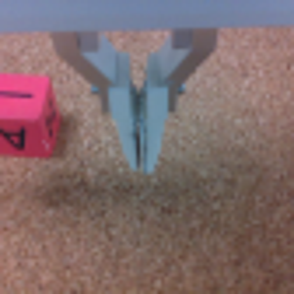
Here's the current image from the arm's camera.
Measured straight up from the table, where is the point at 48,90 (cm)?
3.2 cm
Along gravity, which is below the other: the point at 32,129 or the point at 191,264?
the point at 191,264
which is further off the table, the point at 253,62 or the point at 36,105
the point at 36,105
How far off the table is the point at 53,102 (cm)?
2.0 cm
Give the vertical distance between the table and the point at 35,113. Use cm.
3.5 cm
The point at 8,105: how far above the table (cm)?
3.5 cm
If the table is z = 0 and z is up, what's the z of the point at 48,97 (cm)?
2.9 cm
